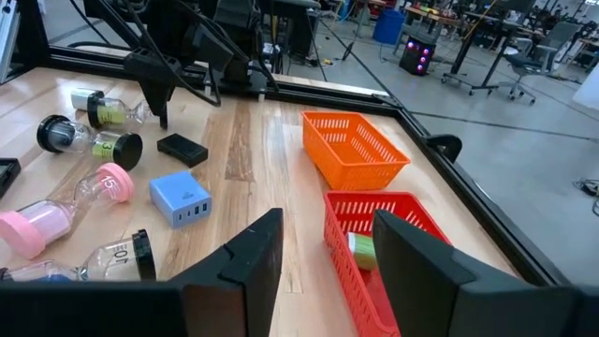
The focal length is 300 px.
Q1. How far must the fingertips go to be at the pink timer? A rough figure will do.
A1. The gap is 27 cm.

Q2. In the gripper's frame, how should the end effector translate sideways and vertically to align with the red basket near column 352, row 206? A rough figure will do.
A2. Aligning the claw with the red basket near column 352, row 206 in the tool frame takes 5 cm to the right and 10 cm down.

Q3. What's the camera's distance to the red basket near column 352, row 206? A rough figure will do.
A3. Approximately 34 cm.

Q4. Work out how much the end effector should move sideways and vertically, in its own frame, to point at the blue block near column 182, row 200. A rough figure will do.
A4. In the tool frame, pointing the fingers straight at the blue block near column 182, row 200 calls for a shift of 13 cm to the left and 9 cm down.

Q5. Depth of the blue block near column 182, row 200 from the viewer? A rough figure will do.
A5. Looks like 31 cm.

